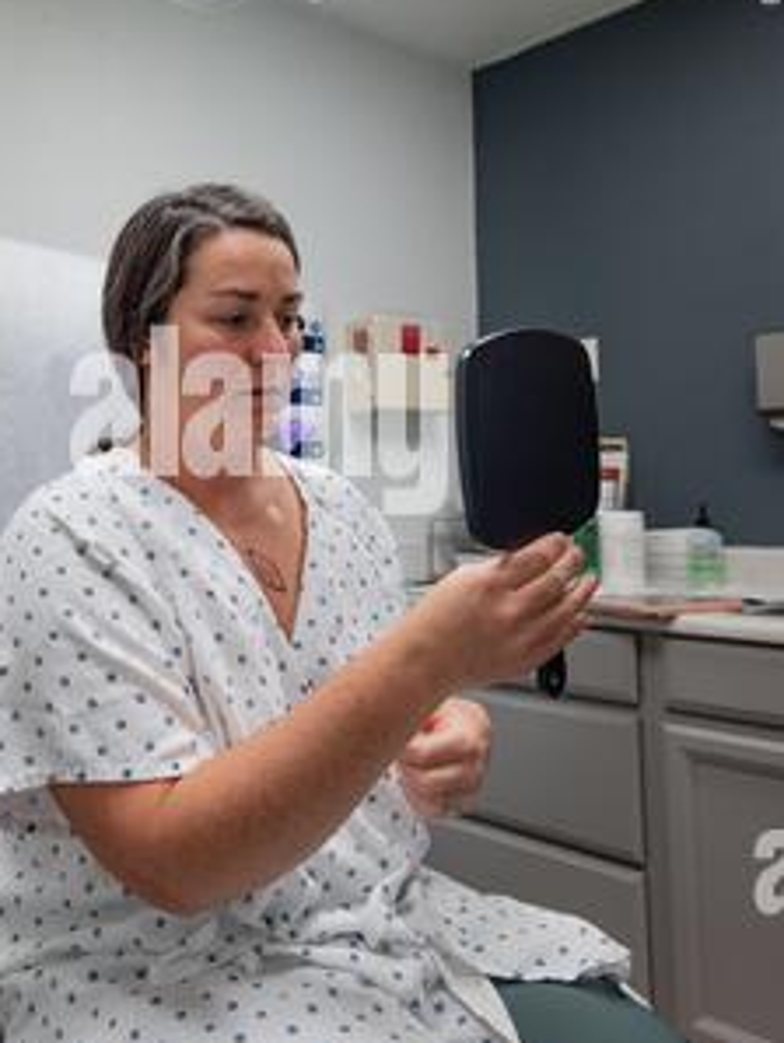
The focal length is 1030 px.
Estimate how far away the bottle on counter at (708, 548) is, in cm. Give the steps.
Endpoints: (705, 503), (705, 593)
True span ≈ 18.7 cm
Span in pixels = 593 - 503 = 90 px
Distance from the camera = focal length × true span / span in pixels = 1030 × 18.7 / 90 = 214.0 cm
